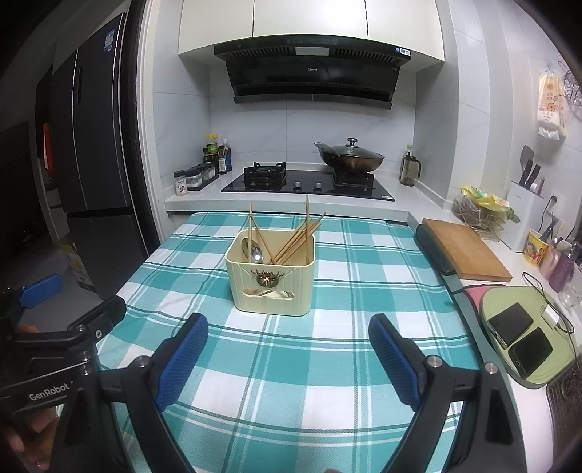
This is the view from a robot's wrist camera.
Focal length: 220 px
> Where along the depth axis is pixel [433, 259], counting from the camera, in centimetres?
approximately 55.1 centimetres
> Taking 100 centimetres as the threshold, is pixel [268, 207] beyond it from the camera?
no
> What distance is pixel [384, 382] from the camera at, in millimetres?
approximately 299 millimetres
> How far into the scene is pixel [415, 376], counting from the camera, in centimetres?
approximately 6.8 centimetres
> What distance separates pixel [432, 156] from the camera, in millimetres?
approximately 878 millimetres
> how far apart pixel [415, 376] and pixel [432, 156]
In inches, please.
approximately 46.6 inches
